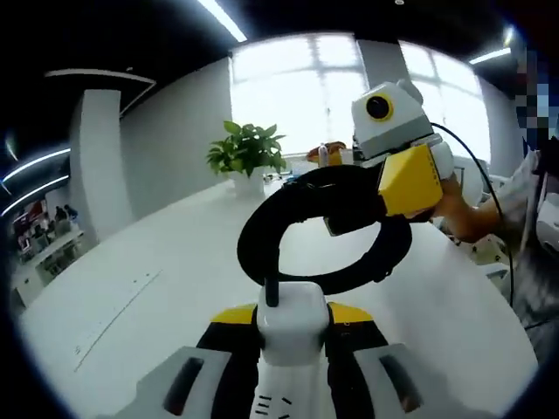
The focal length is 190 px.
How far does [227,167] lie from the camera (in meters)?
0.802

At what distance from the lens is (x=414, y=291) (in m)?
0.178

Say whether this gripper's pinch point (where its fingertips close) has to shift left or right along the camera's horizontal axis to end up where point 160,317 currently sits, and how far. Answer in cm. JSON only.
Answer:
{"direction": "left", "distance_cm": 17.4}

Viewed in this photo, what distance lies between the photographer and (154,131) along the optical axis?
2.158 meters

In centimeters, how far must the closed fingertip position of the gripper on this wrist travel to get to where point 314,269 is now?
15.2

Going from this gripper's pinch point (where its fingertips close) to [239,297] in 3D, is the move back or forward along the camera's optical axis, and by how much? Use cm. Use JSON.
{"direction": "forward", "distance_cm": 10.2}

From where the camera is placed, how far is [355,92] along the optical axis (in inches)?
69.49

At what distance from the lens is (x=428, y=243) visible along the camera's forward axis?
0.266 m

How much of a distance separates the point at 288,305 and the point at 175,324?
0.193 metres

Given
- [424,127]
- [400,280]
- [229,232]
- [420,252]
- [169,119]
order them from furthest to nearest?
[169,119] → [229,232] → [420,252] → [400,280] → [424,127]

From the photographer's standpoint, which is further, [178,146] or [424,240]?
[178,146]

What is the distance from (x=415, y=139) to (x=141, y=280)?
1.512ft

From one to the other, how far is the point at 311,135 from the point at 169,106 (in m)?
2.212

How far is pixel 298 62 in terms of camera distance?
1.696 metres

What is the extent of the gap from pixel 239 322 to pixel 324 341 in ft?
0.154

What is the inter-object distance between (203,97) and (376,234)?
2.703 m

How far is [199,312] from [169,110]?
3077mm

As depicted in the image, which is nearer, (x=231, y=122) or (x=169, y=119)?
(x=231, y=122)

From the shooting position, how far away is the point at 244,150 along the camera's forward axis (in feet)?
2.340

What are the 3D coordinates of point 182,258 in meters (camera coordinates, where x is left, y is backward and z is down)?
(0.221, -0.340, 0.085)

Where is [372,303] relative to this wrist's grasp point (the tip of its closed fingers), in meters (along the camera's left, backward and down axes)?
(-0.102, -0.059, 0.048)

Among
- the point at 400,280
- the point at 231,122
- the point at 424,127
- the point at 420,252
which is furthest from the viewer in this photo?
the point at 231,122

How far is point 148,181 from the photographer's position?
2.454 m

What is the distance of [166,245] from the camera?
0.412 m

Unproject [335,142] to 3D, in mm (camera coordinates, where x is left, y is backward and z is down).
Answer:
(-404, -1419, -637)

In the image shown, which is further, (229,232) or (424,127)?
(229,232)

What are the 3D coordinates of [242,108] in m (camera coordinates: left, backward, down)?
(0.578, -2.010, -1.408)
